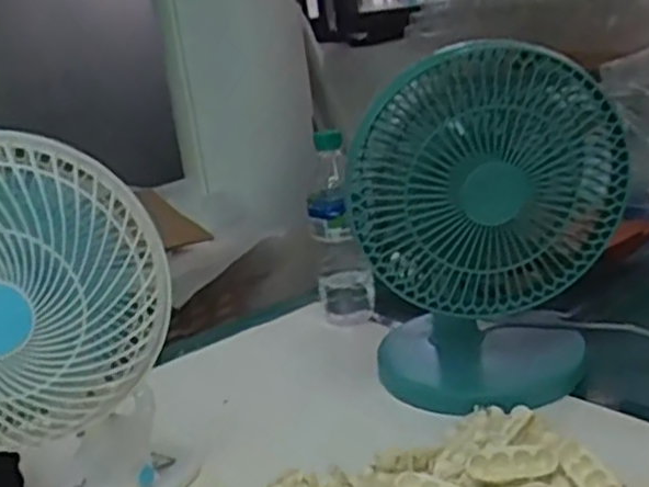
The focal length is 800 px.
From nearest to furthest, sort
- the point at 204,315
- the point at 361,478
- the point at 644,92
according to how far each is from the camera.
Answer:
the point at 361,478, the point at 644,92, the point at 204,315

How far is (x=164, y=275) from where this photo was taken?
22.19 inches

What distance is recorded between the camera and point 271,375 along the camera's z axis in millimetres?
848

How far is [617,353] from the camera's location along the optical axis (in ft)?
2.596

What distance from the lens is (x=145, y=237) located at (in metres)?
0.552

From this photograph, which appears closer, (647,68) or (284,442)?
(284,442)

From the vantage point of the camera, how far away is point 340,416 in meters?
0.796

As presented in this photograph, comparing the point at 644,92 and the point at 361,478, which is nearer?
the point at 361,478

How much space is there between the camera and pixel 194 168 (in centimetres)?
204.5

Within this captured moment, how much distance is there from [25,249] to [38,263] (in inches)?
0.46

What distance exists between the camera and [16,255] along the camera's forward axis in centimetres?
48.8

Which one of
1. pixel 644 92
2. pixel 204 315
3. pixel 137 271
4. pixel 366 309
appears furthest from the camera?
pixel 204 315

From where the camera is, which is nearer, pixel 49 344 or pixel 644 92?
pixel 49 344

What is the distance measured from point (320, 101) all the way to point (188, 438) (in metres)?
1.648

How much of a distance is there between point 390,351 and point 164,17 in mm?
1331

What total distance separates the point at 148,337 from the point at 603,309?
0.525 meters

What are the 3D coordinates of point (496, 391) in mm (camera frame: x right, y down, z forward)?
(154, 133, 726)

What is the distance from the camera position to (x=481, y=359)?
30.58 inches

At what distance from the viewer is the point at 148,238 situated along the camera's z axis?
1.811 ft

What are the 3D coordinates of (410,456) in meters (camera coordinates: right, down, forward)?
(0.068, 0.168, 0.632)

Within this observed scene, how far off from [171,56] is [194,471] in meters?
1.417

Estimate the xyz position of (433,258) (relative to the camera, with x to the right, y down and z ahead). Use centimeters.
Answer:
(9.3, 1.3, 68.6)

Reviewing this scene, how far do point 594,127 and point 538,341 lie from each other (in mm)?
226
